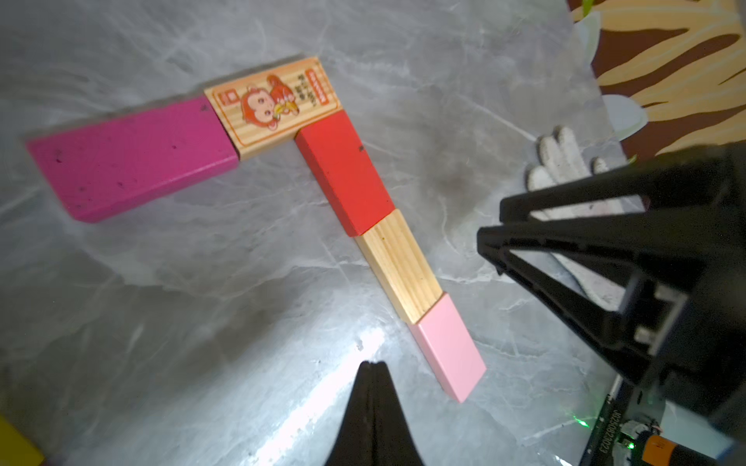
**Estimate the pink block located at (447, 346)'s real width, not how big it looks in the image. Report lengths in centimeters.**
Just about 3.2 centimeters.

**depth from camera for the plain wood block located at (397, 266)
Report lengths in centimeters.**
I'd say 15.3 centimeters.

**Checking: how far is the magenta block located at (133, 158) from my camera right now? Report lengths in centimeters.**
10.2 centimeters or so.

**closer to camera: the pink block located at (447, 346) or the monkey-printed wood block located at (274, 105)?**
The monkey-printed wood block, it seems.

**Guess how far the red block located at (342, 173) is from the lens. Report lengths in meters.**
Roughly 0.142 meters from the viewpoint.

